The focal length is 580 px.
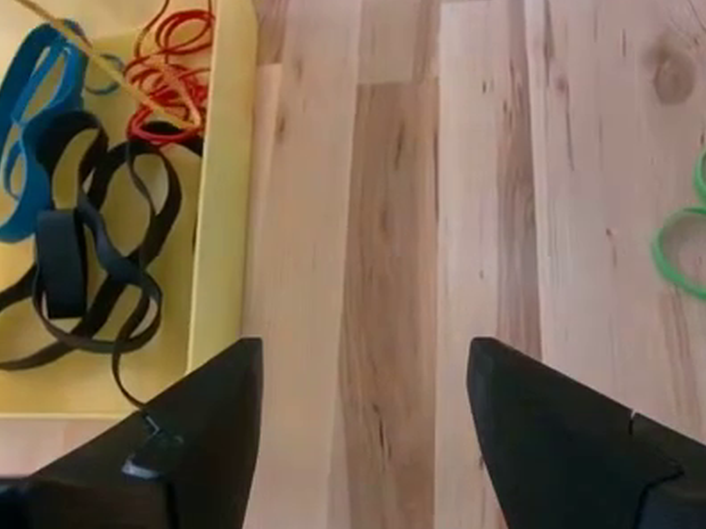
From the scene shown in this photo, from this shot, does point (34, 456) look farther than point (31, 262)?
No

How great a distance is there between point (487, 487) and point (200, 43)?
0.927ft

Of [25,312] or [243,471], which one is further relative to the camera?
[25,312]

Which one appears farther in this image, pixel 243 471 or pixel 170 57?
pixel 170 57

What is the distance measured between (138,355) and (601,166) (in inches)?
9.45

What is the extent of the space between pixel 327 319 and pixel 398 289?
0.037m

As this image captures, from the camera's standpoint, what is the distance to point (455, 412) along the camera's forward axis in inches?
9.89

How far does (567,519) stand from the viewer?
0.244ft

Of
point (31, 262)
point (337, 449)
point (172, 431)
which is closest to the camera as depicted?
point (172, 431)

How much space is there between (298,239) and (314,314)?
0.132 feet

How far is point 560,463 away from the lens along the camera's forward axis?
0.076 meters

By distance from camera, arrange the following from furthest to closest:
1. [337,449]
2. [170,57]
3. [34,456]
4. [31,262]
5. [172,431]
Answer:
1. [170,57]
2. [31,262]
3. [34,456]
4. [337,449]
5. [172,431]

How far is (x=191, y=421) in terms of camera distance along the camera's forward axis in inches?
2.78

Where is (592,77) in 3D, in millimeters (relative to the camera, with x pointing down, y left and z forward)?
(-92, -118, 290)

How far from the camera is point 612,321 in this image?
252 mm

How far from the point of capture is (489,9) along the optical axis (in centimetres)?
31.5

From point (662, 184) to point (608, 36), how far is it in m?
0.084

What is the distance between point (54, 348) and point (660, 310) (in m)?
0.282

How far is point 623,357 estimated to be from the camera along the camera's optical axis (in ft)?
0.808

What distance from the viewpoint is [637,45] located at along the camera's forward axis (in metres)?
0.292

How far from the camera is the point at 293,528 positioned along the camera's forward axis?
9.75 inches

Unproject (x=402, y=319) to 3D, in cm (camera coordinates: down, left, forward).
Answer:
(2.6, -2.2, 26.8)

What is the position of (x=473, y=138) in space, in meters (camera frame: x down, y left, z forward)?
(-0.063, -0.060, 0.292)
